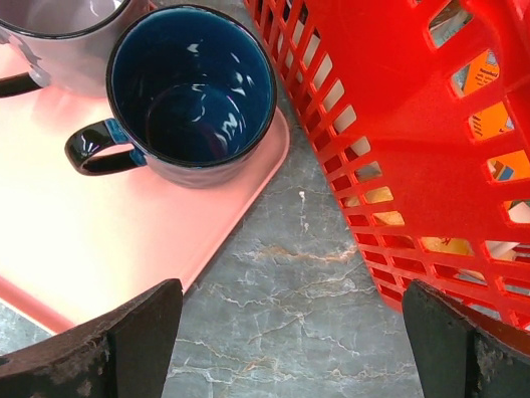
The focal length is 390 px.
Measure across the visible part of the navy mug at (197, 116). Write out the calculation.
Physical size: about 8.4 cm
Endpoints: (108, 71), (256, 146)
Apparent size = sqrt((256 - 108)^2 + (146 - 71)^2) = 166 px
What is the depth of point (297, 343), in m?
0.306
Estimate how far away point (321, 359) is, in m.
0.311
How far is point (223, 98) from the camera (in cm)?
28.4
